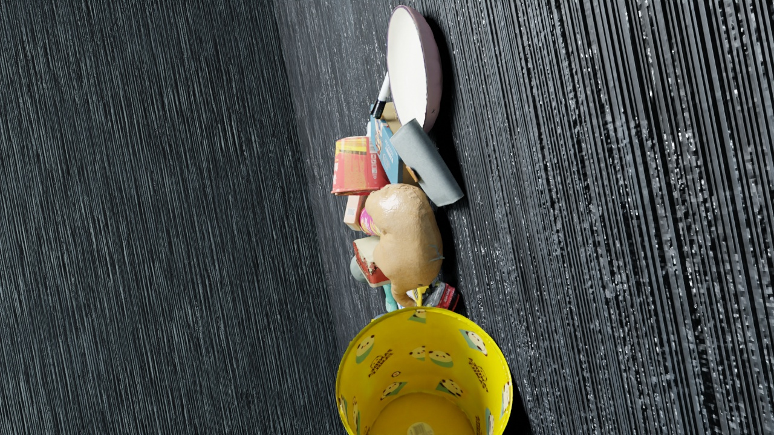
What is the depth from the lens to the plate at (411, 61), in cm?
82.2
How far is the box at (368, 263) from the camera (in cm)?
123.6
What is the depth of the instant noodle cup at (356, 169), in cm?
112.3
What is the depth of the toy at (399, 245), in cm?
90.1
